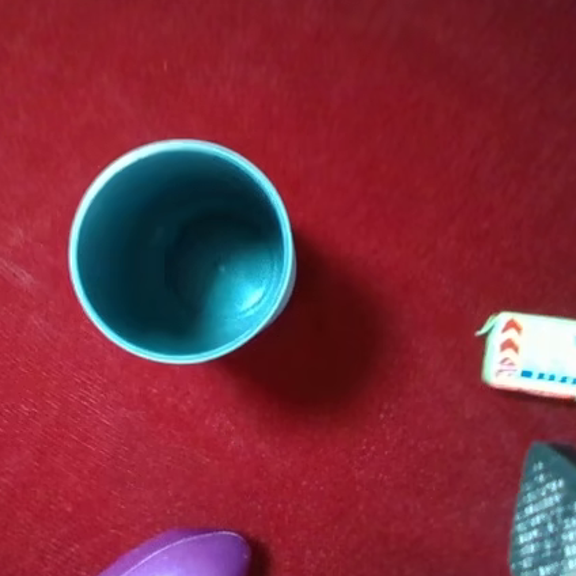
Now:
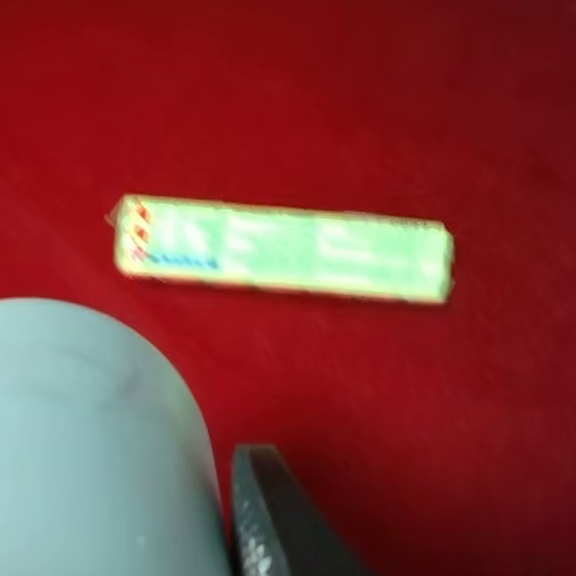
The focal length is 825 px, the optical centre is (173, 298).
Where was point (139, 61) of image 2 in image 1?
[508, 177]
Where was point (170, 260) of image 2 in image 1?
[542, 375]
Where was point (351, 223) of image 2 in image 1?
out of view
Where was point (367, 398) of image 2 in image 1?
out of view
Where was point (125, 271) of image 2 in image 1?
[491, 383]
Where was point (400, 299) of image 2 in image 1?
out of view
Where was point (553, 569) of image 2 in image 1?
out of view
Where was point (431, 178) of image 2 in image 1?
out of view
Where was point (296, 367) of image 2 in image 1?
out of view
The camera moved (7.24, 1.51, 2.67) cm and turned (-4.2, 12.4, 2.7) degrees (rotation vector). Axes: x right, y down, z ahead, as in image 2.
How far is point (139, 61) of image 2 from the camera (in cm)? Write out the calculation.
Match in image 1: (508, 177)
Lens distortion: small
Without the rotation = (508, 177) rotated by (4.2, -12.4, -2.7) degrees = (310, 113)
Parallax in x = 310 - 139 = 171 px
Pixels from centre = 310 - 173 = 137 px
Depth = (focal length · move right - pixels from centre · move ahead) / parallax = (825 · 7.24 - 137 · 2.67) / 171 = (5973 - 365.79) / 171 = 5607.21 / 171 = 32.8 cm
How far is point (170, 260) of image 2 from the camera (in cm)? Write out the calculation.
Match in image 1: (542, 375)
Lens distortion: small
Without the rotation = (542, 375) rotated by (4.2, -12.4, -2.7) degrees = (345, 299)
Parallax in x = 345 - 170 = 175 px
Pixels from centre = 345 - 173 = 172 px
Depth = (focal length · move right - pixels from centre · move ahead) / parallax = (825 · 7.24 - 172 · 2.67) / 175 = (5973 - 459.24) / 175 = 5513.76 / 175 = 31.5 cm
